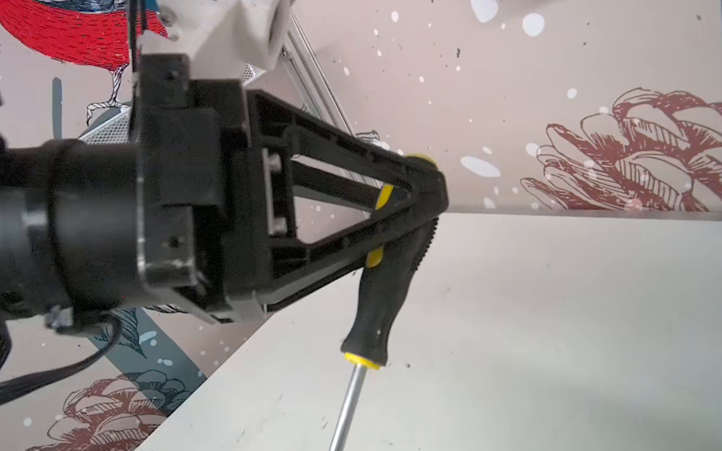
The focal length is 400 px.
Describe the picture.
A black robot gripper holds a black and yellow screwdriver over a white surface, with a pinkish floral-patterned background.

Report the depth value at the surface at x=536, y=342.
Approximately 0.376 metres

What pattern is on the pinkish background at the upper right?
dark red flowers and white spots

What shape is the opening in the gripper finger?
The opening is roughly triangular.

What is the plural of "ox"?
oxen

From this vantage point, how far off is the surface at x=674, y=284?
Approximately 0.357 metres

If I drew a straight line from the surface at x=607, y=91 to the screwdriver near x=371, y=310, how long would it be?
Approximately 0.425 metres

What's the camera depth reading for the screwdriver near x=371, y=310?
Approximately 0.147 metres

